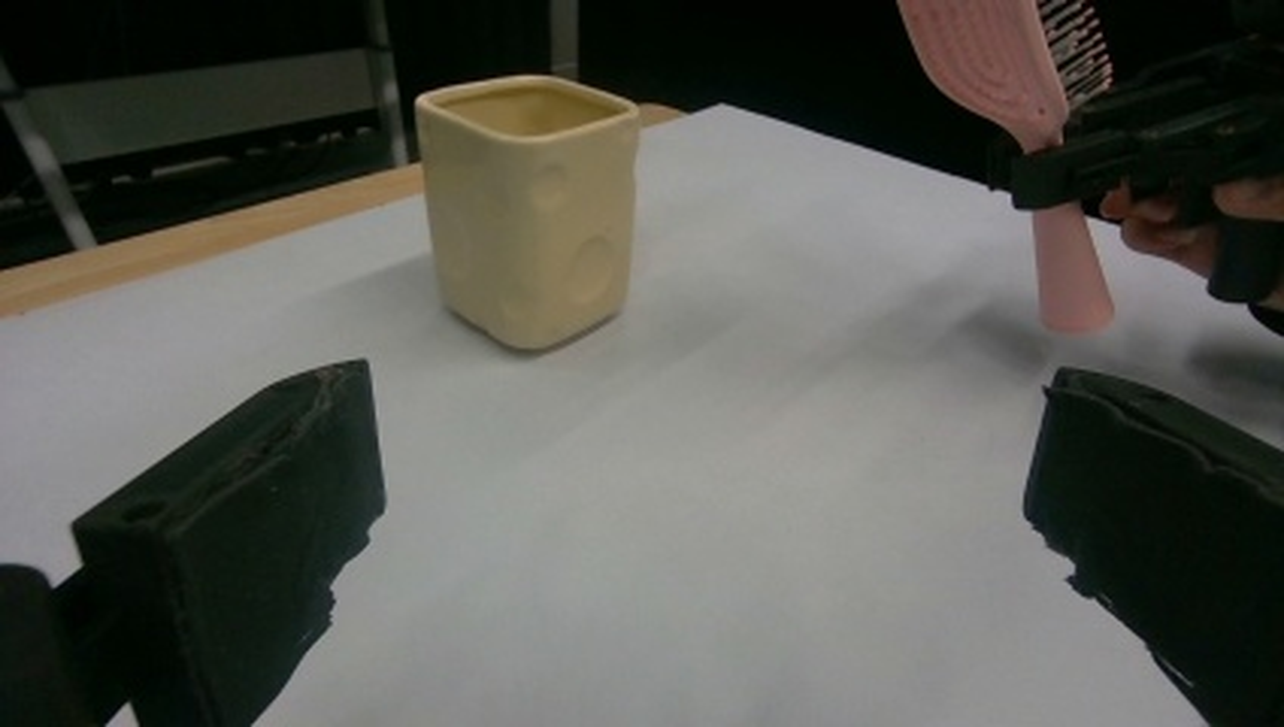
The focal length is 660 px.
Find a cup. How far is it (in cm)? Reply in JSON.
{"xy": [501, 159], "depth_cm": 26.5}
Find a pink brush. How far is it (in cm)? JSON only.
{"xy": [1012, 59], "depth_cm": 24.7}
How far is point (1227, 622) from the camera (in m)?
0.064
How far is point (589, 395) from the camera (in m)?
0.310
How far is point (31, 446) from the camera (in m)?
0.258
